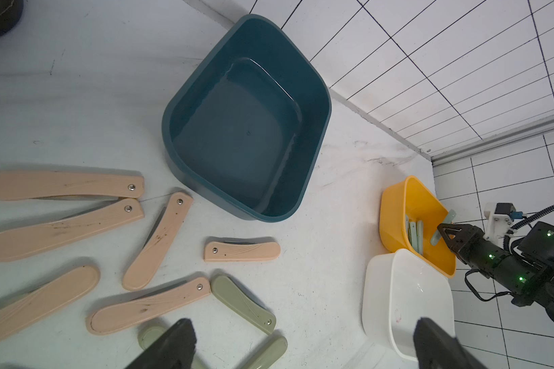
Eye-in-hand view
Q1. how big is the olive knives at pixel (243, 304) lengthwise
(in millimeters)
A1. 101 mm.

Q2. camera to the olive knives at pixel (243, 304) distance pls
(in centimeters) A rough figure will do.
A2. 27 cm.

